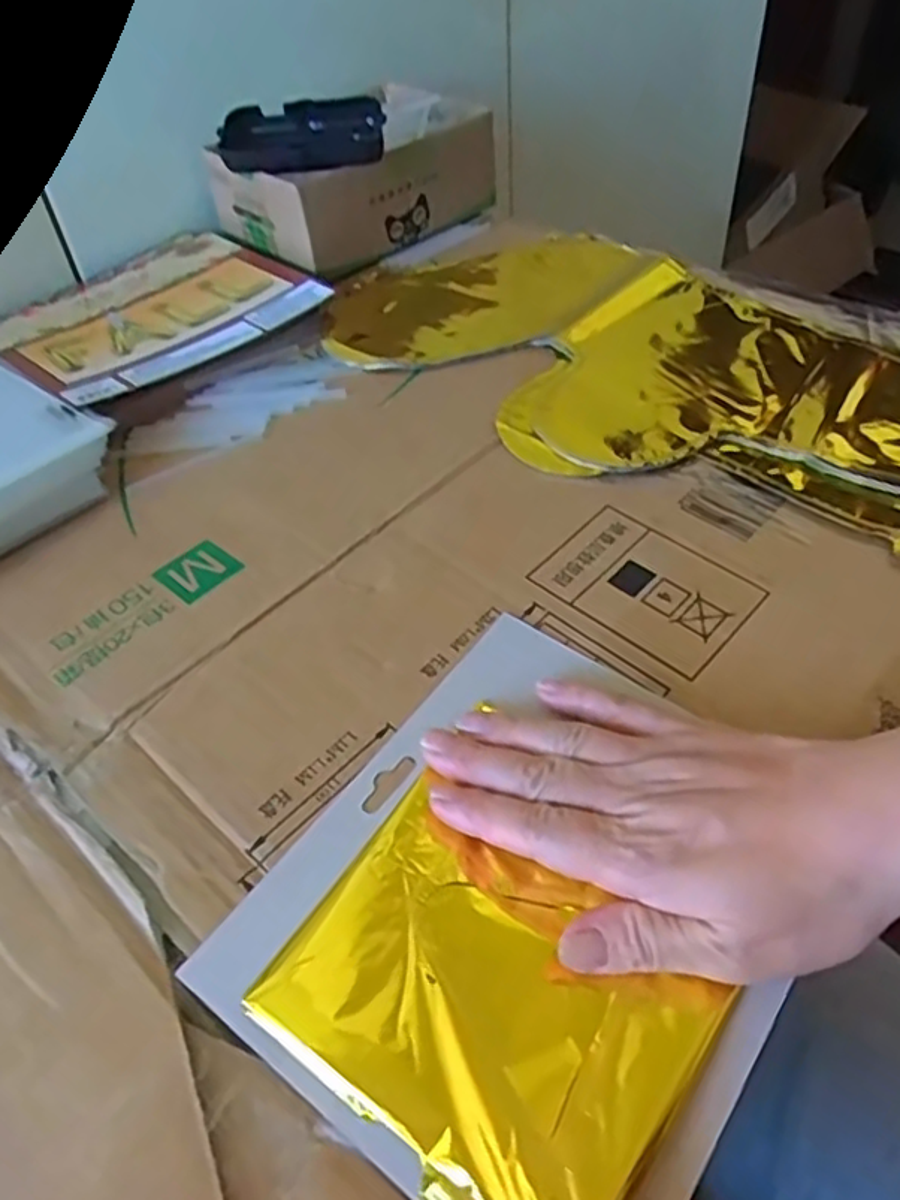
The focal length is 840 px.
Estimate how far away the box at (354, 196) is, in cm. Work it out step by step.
Edges: (213, 203), (494, 160)
Physical size ~ 21.4 cm
Apparent size = sqrt((494 - 213)**2 + (203 - 160)**2) = 284 px
Depth = focal length * physical size / apparent size = 840 * 21.4 / 284 = 63.3 cm
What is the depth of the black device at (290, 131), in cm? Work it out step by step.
Edges: (216, 143), (383, 129)
Physical size ~ 11.4 cm
Apparent size = sqrt((383 - 216)**2 + (143 - 129)**2) = 168 px
Depth = focal length * physical size / apparent size = 840 * 11.4 / 168 = 57.0 cm
